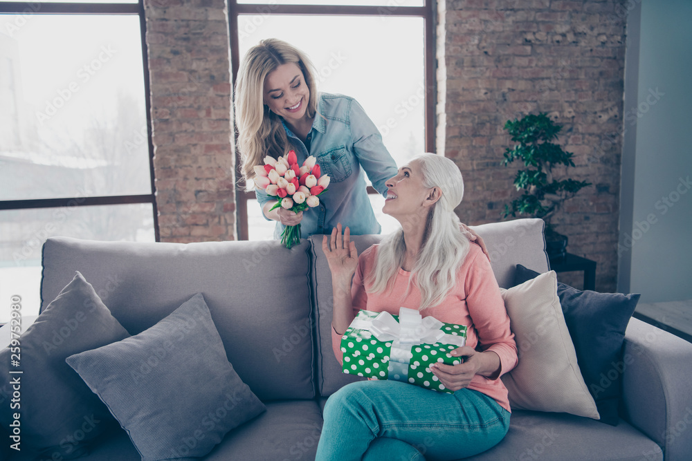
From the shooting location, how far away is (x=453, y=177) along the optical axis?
140 centimetres

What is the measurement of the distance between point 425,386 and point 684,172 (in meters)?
3.28

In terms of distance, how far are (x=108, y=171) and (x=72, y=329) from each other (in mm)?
2151

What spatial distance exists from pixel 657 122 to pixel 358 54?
2.29m

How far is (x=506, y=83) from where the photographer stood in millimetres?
3176

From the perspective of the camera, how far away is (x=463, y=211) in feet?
10.7

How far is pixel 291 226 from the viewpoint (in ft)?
5.35

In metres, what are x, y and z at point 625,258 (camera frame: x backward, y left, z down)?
(-3.38, -2.19, 0.22)

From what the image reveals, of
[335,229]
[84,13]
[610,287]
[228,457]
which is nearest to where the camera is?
[228,457]

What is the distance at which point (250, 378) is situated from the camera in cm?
151

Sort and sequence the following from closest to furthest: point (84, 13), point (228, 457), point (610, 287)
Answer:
point (228, 457), point (84, 13), point (610, 287)

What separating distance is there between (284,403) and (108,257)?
0.81 meters

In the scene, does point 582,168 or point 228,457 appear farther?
point 582,168

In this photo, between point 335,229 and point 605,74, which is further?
point 605,74

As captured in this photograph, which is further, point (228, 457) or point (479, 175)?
point (479, 175)

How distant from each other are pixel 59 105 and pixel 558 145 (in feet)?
11.3

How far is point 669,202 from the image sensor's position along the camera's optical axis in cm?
329

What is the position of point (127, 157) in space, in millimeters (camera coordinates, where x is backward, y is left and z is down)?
(-3082, 1562, -525)

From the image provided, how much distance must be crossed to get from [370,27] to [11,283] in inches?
125

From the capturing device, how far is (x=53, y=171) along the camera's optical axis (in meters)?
3.02

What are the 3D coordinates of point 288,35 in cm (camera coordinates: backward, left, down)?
(-316, 42, -143)

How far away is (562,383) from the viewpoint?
131cm

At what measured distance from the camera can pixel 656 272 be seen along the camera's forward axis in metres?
3.37
